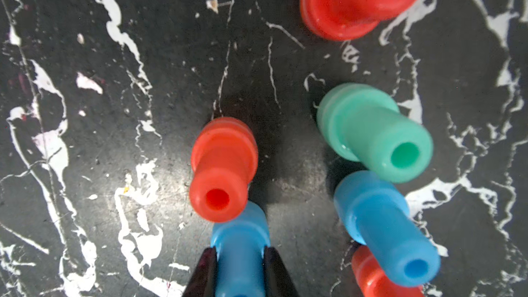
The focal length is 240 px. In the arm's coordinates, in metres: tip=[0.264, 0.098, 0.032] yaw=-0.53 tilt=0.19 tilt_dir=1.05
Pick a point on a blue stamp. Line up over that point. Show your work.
Blue stamp: pixel (240, 280)
Going straight down, the gripper lands at: (243, 260)
Offset right in the image ≈ -0.001 m
Offset up in the image ≈ 0.004 m
Image right, in the arm's axes = (cos(yaw), sin(yaw)) = (cos(-0.53), sin(-0.53)) = (0.863, -0.506)
Image up, in the arm's axes = (-sin(yaw), cos(yaw)) = (0.506, 0.863)
Move = offset right × image right + offset up × image up = -0.001 × (0.863, -0.506) + 0.004 × (0.506, 0.863) = (0.001, 0.004) m
Target = tip + move = (0.264, 0.098) + (0.001, 0.004) = (0.265, 0.102) m
Distance to move = √(0.001² + 0.004²) = 0.004 m
Lined up before moving (within 0.02 m)? 0.004 < 0.02, so yes
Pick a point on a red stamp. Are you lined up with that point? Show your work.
Red stamp: pixel (222, 168)
Going straight down, the gripper lands at: (243, 260)
Offset right in the image ≈ -0.006 m
Offset up in the image ≈ 0.043 m
Image right, in the arm's axes = (cos(yaw), sin(yaw)) = (cos(-0.53), sin(-0.53)) = (0.863, -0.506)
Image up, in the arm's axes = (-sin(yaw), cos(yaw)) = (0.506, 0.863)
Move = offset right × image right + offset up × image up = -0.006 × (0.863, -0.506) + 0.043 × (0.506, 0.863) = (0.017, 0.040) m
Target = tip + move = (0.264, 0.098) + (0.017, 0.040) = (0.281, 0.138) m
Distance to move = √(0.017² + 0.040²) = 0.043 m
Lined up (within 0.02 m)? 0.043 ≥ 0.02, so no
